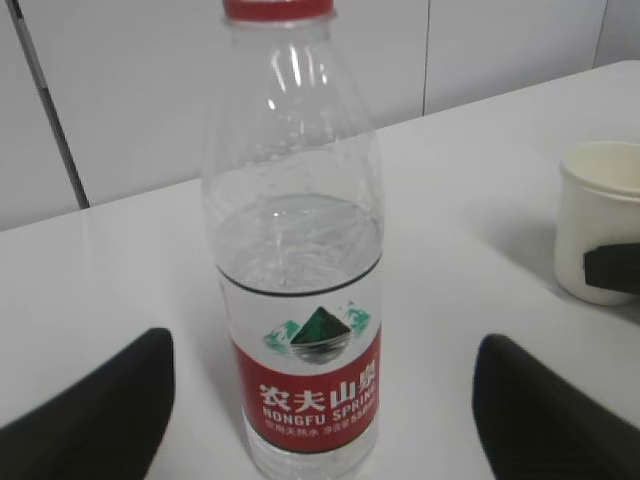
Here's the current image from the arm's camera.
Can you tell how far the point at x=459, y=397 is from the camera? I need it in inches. 10in
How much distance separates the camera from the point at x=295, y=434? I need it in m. 0.19m
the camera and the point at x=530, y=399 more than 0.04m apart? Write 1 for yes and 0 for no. 1
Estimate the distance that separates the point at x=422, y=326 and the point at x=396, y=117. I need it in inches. 14in
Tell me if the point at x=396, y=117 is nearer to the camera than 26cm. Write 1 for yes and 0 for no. 0
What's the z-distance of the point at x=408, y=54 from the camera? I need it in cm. 57cm
